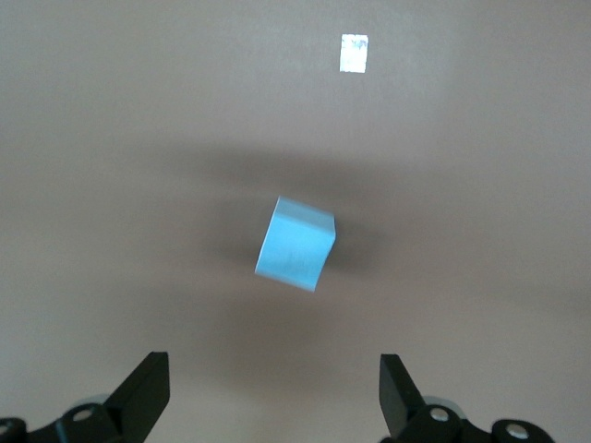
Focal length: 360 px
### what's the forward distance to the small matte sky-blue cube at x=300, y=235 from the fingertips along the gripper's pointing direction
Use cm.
about 17.1 centimetres

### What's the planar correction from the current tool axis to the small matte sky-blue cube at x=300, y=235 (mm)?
12 millimetres right and 38 millimetres up

